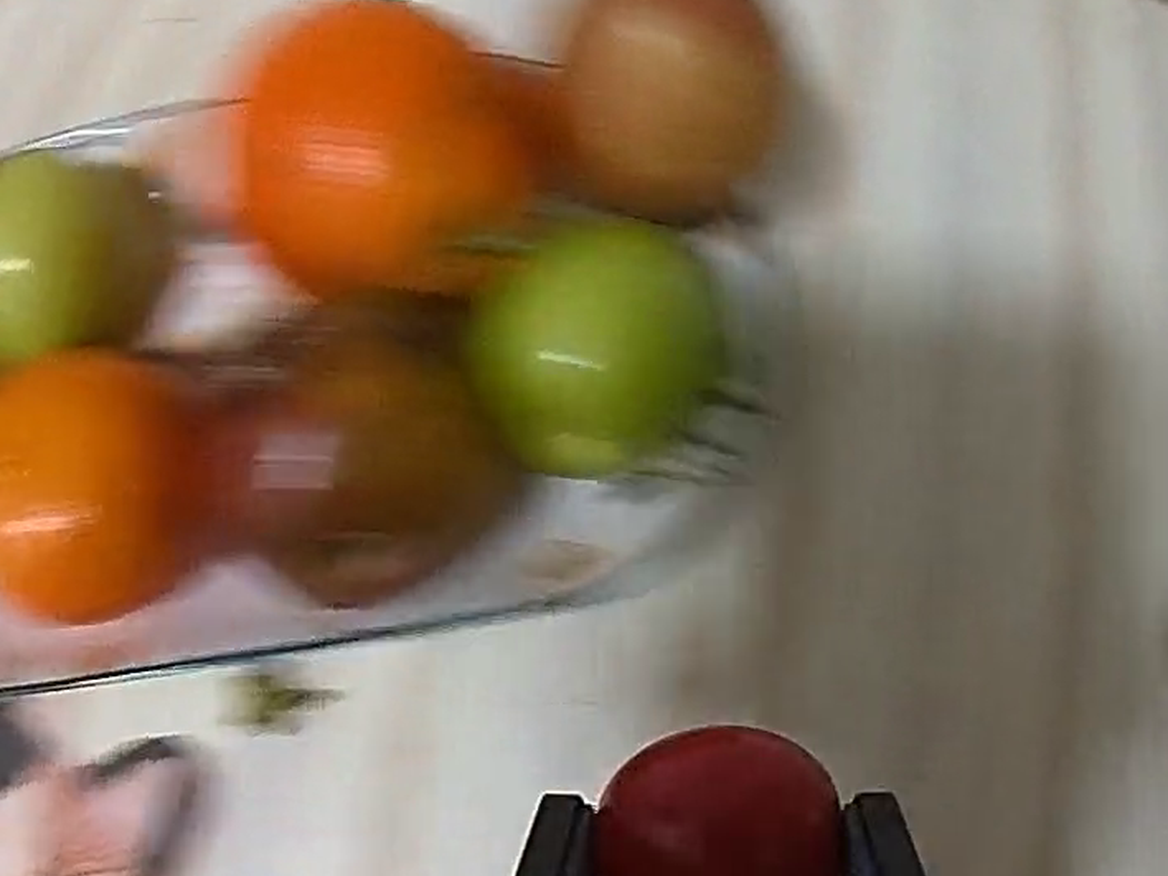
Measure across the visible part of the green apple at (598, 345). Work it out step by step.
Real span: about 5.1 cm
Edge pixels: (535, 250), (665, 445)
Apparent span = sqrt((665 - 535)^2 + (445 - 250)^2) = 234 px
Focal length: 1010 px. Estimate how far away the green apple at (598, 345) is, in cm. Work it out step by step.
Depth = focal length * real span / apparent span = 1010 * 5.1 / 234 = 22.0 cm
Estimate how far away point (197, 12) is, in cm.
27.5
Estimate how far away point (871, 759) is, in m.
0.253
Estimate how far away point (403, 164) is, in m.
0.190
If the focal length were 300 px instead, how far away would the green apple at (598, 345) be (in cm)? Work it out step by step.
Depth = focal length * real span / apparent span = 300 * 5.1 / 234 = 6.5 cm
